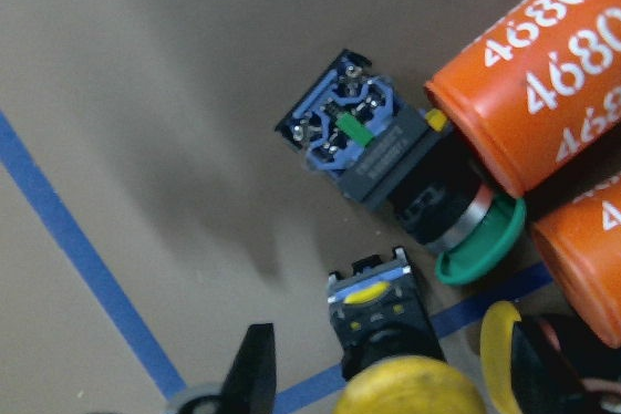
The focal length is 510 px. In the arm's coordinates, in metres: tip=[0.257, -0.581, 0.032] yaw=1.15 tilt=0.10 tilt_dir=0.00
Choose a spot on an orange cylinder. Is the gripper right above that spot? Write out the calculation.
Orange cylinder: at (616, 26)
Spot straight below the gripper: (386, 292)
Error right in the image ≈ 0.056 m
Error up in the image ≈ 0.094 m
Image right, in the arm's axes = (cos(yaw), sin(yaw)) = (cos(1.15), sin(1.15)) = (0.408, 0.913)
Image up, in the arm's axes = (-sin(yaw), cos(yaw)) = (-0.913, 0.408)
Move = error right * image right + error up * image up = 0.056 * (0.408, 0.913) + 0.094 * (-0.913, 0.408) = (-0.063, 0.089) m
New position = tip + move = (0.257, -0.581) + (-0.063, 0.089) = (0.194, -0.492) m
Distance to move = sqrt((-0.063)^2 + 0.089^2) = 0.109 m
Lined up (within 0.02 m)? 0.109 >= 0.02, so no
